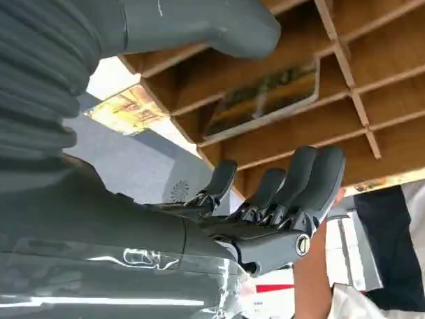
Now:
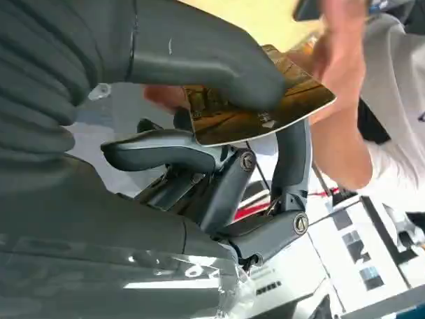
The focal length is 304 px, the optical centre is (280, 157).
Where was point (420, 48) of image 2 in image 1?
out of view
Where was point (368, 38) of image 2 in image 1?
out of view
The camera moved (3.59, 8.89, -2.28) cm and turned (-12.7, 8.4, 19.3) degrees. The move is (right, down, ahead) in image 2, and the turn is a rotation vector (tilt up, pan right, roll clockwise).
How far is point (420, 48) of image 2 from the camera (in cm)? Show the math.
Match in image 1: out of view, so can't triangulate
Depth ≈ 67.7 cm
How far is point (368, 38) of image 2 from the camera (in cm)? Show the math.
Match in image 1: out of view, so can't triangulate
Depth ≈ 70.4 cm
